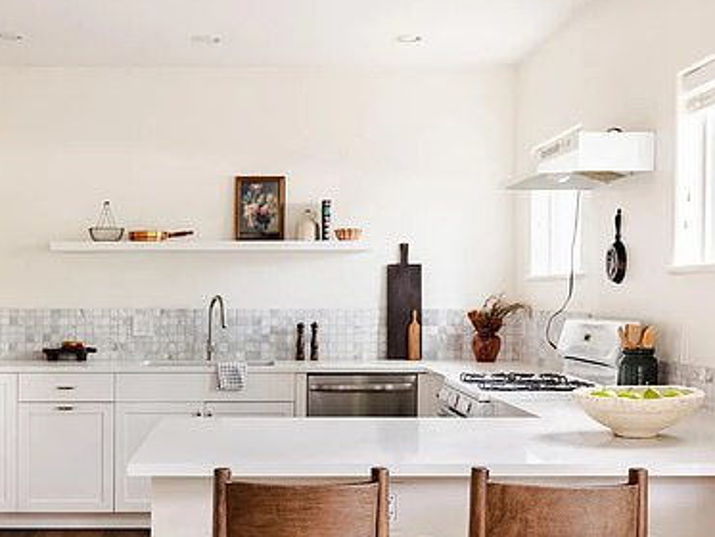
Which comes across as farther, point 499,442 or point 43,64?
point 43,64

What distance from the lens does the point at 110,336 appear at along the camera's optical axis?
5879 mm

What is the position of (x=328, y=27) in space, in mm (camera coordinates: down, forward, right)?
(-1268, 5080, -154)

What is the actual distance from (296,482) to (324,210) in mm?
3442

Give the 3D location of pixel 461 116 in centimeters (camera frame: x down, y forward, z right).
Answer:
(-96, 610, 65)

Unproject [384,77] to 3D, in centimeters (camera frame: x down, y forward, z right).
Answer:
(-120, 608, 17)

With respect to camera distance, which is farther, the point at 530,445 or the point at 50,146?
the point at 50,146

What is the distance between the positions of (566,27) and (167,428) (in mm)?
3204

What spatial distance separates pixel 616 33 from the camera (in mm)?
4356

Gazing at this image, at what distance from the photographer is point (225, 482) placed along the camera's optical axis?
2097 millimetres

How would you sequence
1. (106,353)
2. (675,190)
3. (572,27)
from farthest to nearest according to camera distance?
(106,353)
(572,27)
(675,190)

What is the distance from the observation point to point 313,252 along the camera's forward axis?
601 centimetres

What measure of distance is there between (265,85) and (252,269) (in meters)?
1.16

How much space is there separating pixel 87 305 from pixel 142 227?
60cm

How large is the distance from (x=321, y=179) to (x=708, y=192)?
112 inches

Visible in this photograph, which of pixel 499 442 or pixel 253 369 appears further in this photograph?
pixel 253 369

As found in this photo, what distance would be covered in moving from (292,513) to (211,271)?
4.01 m

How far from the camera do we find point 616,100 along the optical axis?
4.33m

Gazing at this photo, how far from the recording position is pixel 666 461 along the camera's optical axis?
251 cm

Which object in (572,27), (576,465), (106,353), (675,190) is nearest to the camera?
(576,465)

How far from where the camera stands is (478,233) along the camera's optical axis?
6.14 m

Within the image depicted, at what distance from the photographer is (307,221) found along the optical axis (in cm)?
584

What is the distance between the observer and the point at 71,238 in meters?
5.87
